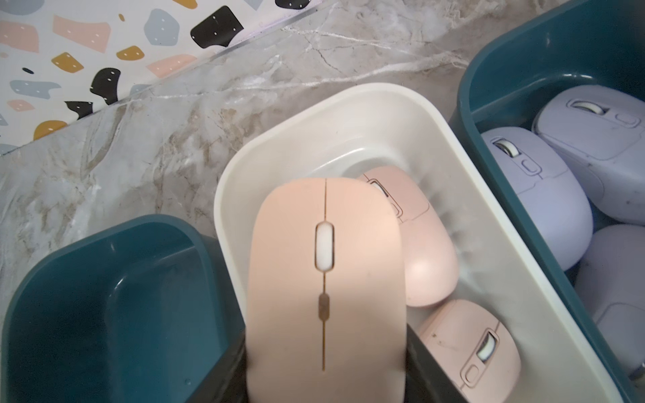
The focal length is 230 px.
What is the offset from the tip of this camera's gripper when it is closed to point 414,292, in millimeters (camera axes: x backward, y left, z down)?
(-56, -65, 2)

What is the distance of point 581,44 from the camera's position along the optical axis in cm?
15.8

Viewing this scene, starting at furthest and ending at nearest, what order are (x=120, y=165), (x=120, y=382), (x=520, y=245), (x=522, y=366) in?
(x=120, y=165) → (x=120, y=382) → (x=522, y=366) → (x=520, y=245)

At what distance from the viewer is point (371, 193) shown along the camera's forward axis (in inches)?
3.05

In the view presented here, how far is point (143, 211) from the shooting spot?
0.758ft

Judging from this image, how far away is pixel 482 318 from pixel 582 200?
97 millimetres

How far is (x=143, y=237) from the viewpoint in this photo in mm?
174

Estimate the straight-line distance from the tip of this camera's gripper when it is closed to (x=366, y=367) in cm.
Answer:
3.5

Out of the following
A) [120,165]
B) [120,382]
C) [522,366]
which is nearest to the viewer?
[522,366]

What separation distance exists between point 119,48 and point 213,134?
13.0cm

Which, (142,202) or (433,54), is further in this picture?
(142,202)

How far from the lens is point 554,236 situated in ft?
0.467

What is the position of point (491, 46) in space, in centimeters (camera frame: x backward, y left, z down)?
(-13.8, -10.6, -9.4)

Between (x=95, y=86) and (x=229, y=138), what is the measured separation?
176mm

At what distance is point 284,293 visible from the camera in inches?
2.76

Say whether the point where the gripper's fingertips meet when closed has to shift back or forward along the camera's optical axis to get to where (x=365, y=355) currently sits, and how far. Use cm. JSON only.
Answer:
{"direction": "back", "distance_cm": 3.1}

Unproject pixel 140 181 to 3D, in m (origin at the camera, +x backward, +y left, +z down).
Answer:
(-0.239, 0.189, -0.028)

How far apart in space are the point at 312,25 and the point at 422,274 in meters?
0.257

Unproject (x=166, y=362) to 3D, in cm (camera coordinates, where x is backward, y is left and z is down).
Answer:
(-19.4, 13.2, 12.4)

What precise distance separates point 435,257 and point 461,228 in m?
0.024

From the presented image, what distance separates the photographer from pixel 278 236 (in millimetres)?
76

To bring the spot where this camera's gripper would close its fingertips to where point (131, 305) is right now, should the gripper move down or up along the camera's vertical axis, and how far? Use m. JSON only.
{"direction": "down", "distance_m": 0.032}

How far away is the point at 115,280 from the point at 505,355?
1.021ft

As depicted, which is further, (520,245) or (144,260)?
(144,260)

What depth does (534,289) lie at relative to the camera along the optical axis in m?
0.112

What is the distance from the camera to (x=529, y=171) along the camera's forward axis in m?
0.151

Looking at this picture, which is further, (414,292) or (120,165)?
(120,165)
